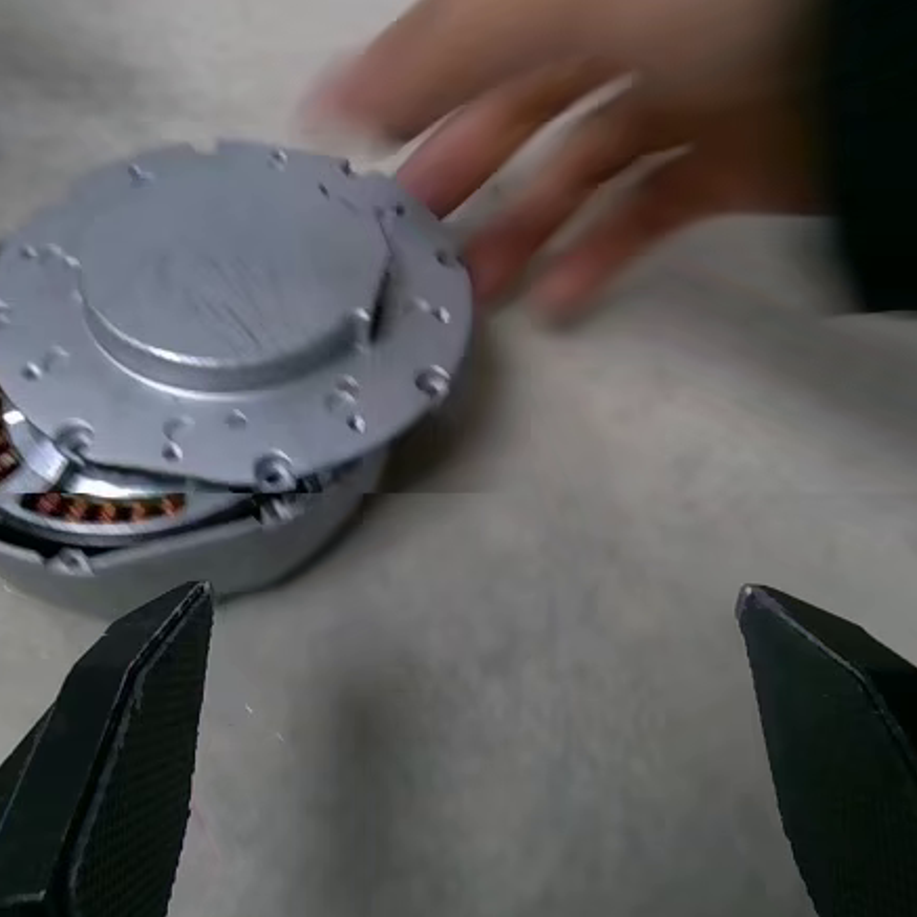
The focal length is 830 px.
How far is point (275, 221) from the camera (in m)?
0.155
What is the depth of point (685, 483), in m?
0.170
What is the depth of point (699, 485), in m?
0.170
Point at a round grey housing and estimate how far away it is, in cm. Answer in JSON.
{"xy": [160, 391], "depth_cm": 13.9}
